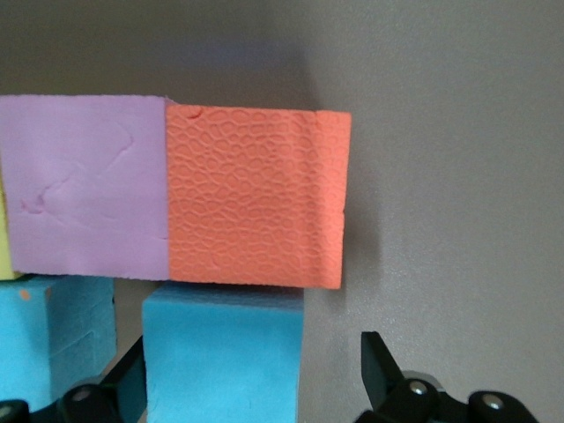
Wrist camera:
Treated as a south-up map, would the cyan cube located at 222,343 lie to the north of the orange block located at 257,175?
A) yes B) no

A)

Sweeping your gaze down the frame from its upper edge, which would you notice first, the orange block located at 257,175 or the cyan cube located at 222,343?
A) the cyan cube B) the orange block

B)

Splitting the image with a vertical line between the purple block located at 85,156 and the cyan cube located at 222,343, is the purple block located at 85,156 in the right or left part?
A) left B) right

A)

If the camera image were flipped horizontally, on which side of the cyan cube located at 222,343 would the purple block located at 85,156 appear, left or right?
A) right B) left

A)

